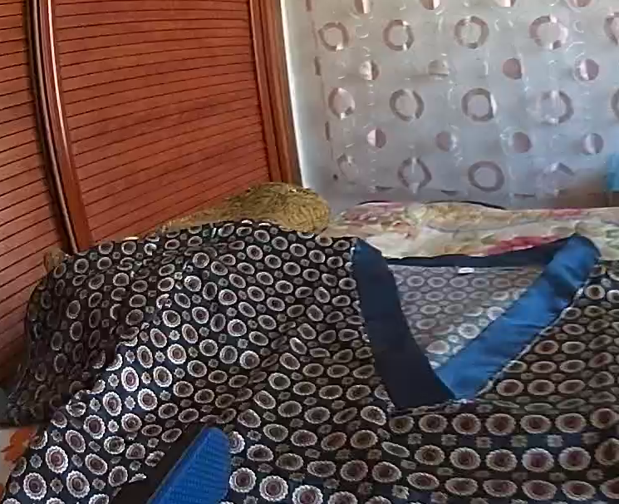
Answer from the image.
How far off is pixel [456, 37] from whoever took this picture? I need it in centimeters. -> about 193.2 centimetres
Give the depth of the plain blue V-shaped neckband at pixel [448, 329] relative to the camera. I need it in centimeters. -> about 35.6 centimetres
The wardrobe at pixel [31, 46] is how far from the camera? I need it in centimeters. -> about 75.5 centimetres
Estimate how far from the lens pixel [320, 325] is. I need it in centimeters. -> about 38.2 centimetres
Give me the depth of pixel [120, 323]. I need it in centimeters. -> about 36.3 centimetres
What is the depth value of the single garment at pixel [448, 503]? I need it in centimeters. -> about 20.6 centimetres
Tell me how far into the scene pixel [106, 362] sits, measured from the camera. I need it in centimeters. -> about 32.9 centimetres
